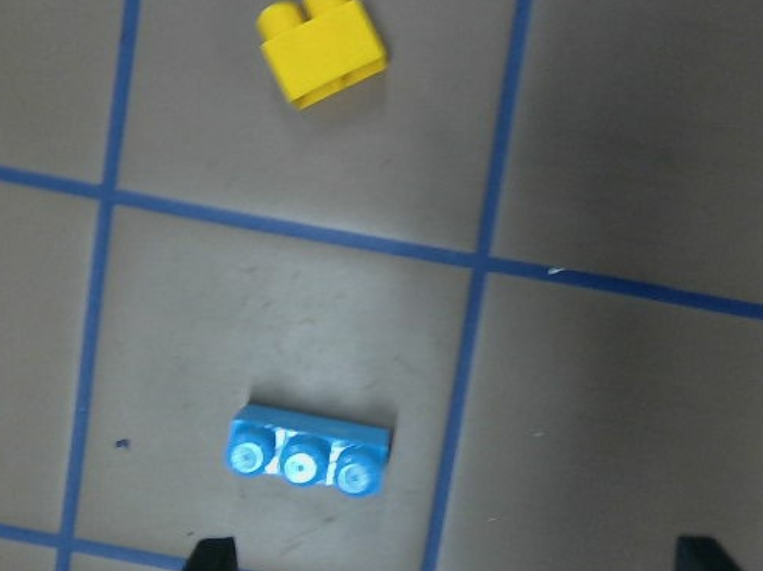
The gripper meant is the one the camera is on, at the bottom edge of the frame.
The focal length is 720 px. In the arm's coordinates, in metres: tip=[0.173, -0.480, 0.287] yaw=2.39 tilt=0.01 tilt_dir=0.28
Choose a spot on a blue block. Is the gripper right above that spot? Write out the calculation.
Blue block: at (313, 451)
Spot straight below the gripper: (428, 328)
Offset right in the picture ≈ -0.070 m
Offset up in the picture ≈ -0.067 m
Picture right, in the arm's axes = (cos(yaw), sin(yaw)) = (cos(2.39), sin(2.39)) = (-0.731, 0.683)
Picture up, in the arm's axes = (-sin(yaw), cos(yaw)) = (-0.683, -0.731)
Move = offset right * picture right + offset up * picture up = -0.070 * (-0.731, 0.683) + (-0.067) * (-0.683, -0.731) = (0.097, 0.001) m
Target = tip + move = (0.173, -0.480) + (0.097, 0.001) = (0.270, -0.479) m
Length of the move = sqrt(0.097^2 + 0.001^2) = 0.097 m
Lined up (within 0.02 m)? 0.097 >= 0.02, so no
